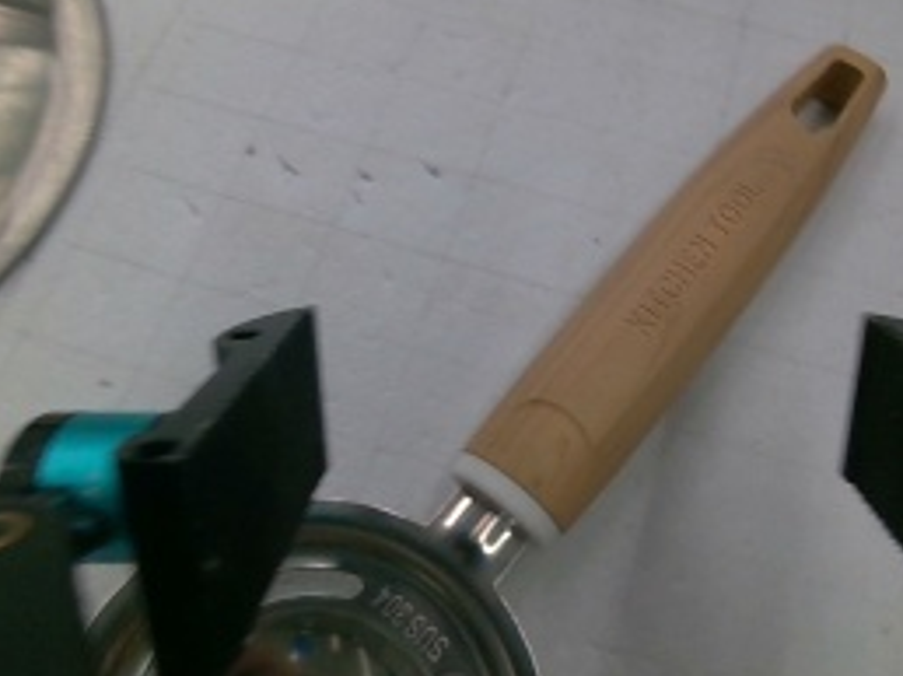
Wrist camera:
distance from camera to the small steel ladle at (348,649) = 11.7 cm.
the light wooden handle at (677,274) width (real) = 2.2 cm.
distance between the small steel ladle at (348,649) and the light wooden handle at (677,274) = 8.1 cm.
